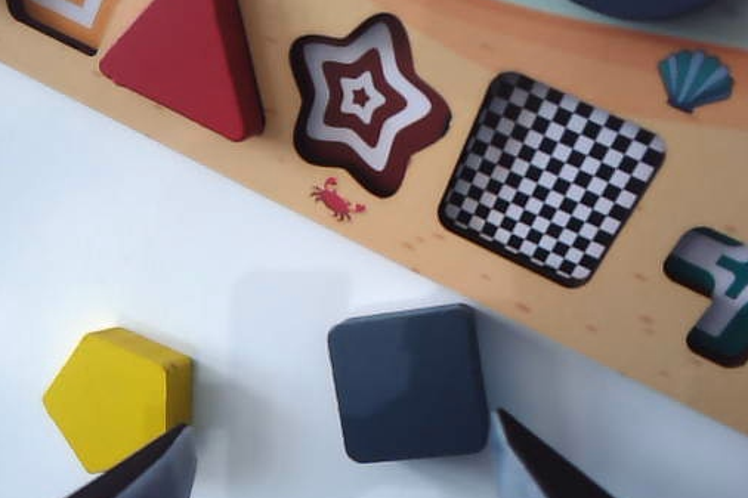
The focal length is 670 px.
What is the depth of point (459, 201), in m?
0.140
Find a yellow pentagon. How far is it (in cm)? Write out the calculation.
Location: (119, 398)
Opposite edges: (56, 426), (181, 353)
Size in the image = sqrt((181 - 56)^2 + (426 - 353)^2) = 145 px
Actual size: about 3.7 cm
Distance = focal length * actual size / size in the image = 670 * 3.7 / 145 = 17.1 cm
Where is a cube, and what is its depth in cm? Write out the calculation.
Location: (411, 383)
Opposite edges: (336, 396), (483, 375)
Size in the image = sqrt((483 - 336)^2 + (396 - 375)^2) = 148 px
Actual size: about 3.3 cm
Distance = focal length * actual size / size in the image = 670 * 3.3 / 148 = 14.9 cm
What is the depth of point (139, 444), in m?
0.163
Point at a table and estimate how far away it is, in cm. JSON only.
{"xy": [79, 216], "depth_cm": 16.8}
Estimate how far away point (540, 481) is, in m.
0.106
